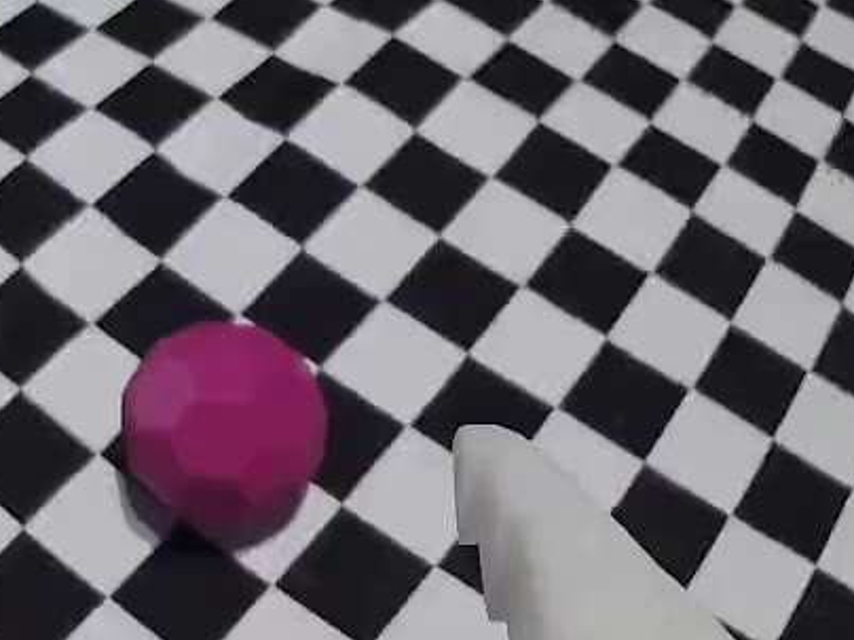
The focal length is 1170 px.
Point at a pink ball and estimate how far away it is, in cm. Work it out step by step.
Pixel: (223, 425)
Edges: (130, 383), (315, 475)
Apparent size = sqrt((315 - 130)**2 + (475 - 383)**2) = 207 px
True size ~ 3.3 cm
Depth = focal length * true size / apparent size = 1170 * 3.3 / 207 = 18.7 cm
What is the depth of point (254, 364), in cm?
18.0
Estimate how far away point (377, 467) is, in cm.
20.4
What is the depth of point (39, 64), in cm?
25.8
